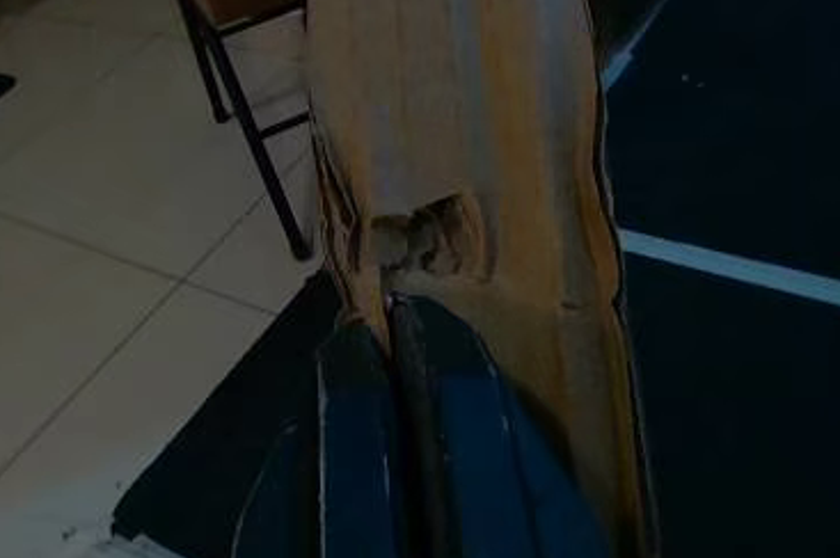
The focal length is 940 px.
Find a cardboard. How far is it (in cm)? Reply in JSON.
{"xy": [456, 88], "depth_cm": 12.8}
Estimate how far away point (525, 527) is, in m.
0.07
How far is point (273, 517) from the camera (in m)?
0.08
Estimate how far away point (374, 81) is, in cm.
13.2
